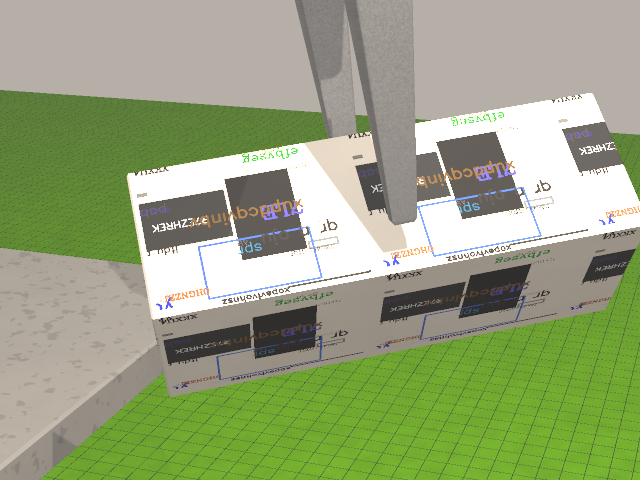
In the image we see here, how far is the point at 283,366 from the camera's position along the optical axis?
51.7cm

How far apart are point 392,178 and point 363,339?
0.094 meters

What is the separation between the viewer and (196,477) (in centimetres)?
218.7

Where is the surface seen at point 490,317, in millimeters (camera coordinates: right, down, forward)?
(76, 35, 523)

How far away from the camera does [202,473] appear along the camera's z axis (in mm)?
2202

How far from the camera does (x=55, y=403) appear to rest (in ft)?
2.384

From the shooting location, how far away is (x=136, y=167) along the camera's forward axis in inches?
172.88

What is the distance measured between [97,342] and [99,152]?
388.8cm

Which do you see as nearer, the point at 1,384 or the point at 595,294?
the point at 595,294

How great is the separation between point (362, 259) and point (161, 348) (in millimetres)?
89

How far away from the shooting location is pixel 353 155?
1.618ft

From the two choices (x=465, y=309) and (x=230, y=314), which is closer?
(x=230, y=314)

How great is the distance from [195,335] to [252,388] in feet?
6.905

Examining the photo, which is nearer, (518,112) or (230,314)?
(230,314)

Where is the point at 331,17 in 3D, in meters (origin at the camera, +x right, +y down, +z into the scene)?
(0.005, -0.103, 0.542)

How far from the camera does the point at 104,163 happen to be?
445.0 centimetres

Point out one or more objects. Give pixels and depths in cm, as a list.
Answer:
- box [364, 279]: 46.3 cm

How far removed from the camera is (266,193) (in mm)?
482
